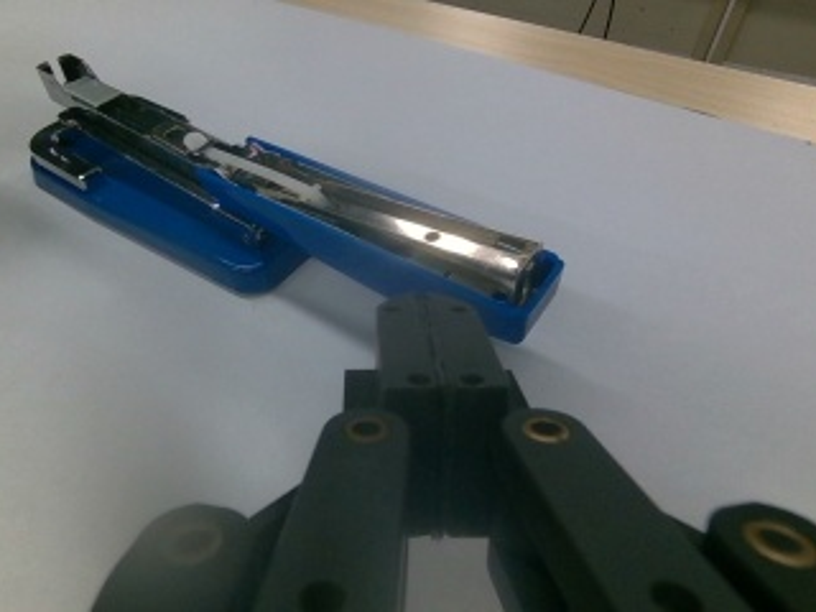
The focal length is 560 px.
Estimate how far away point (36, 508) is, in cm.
13.7
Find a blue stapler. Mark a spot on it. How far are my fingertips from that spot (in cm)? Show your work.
Where the fingertips would meet: pixel (415, 337), depth ≈ 11.2 cm
Blue stapler: pixel (243, 210), depth ≈ 17.6 cm
Forward = object depth - fingertip depth = 17.6 - 11.2 = 6.4 cm
Right of the fingertips ≈ -4.9 cm
Down from the fingertips ≈ -3.7 cm
Distance = √(forward² + right² + down²) = √(6.4² + (-4.9)² + (-3.7)²) = 8.9 cm
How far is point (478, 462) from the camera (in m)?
0.073
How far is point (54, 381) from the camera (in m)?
0.163
